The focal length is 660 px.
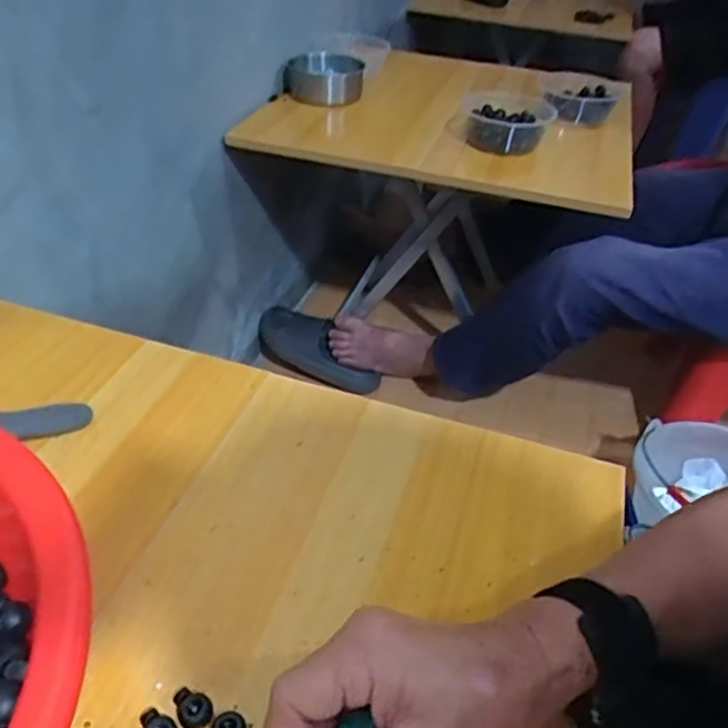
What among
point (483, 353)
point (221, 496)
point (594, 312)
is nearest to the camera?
point (221, 496)

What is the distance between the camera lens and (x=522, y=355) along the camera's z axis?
1104mm

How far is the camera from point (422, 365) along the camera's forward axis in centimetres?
128.7

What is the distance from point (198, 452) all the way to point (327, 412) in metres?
0.107

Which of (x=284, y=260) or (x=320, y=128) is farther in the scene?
(x=284, y=260)

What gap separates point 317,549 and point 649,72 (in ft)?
5.595

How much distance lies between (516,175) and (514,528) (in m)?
0.814

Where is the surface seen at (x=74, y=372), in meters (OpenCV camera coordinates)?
(-0.255, 0.007, 0.579)

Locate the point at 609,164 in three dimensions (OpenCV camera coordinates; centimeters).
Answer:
(45.0, -36.5, 120.1)

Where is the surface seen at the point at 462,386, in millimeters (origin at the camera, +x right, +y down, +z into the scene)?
(189, 44, 1264)

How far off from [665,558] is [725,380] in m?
0.850

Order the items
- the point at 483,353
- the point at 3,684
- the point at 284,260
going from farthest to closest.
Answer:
the point at 284,260 > the point at 483,353 > the point at 3,684

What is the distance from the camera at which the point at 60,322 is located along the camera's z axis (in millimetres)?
615

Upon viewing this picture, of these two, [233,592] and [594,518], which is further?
[594,518]

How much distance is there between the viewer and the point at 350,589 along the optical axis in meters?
0.416

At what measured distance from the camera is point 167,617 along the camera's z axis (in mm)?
391

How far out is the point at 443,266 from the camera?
4.214ft

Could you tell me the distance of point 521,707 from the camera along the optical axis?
11.32 inches

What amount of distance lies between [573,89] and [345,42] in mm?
449

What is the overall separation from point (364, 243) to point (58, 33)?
1068 mm

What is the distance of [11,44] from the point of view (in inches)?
23.15

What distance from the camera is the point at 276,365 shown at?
137.8 centimetres

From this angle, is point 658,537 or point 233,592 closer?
point 658,537
